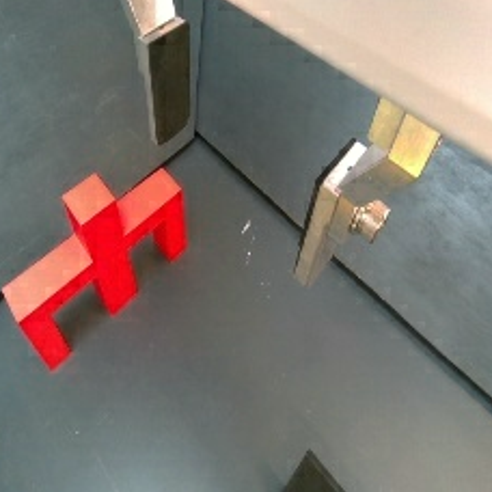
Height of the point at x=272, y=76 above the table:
7.0 centimeters
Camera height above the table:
28.5 centimeters
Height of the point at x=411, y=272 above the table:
3.0 centimeters
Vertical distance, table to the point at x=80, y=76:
8.7 centimeters
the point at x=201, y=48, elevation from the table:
5.8 centimeters
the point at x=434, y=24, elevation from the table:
26.0 centimeters
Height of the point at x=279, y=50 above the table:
8.6 centimeters
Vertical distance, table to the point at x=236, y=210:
0.0 centimeters
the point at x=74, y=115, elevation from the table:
6.9 centimeters
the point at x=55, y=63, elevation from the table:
10.1 centimeters
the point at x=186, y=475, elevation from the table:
0.0 centimeters
